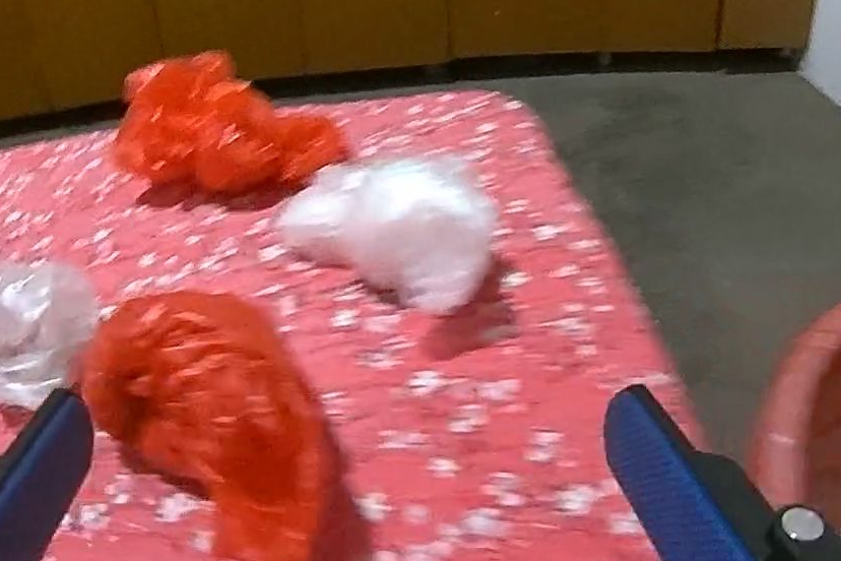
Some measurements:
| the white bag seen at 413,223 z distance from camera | 0.23 m |
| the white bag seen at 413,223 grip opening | 0.05 m |
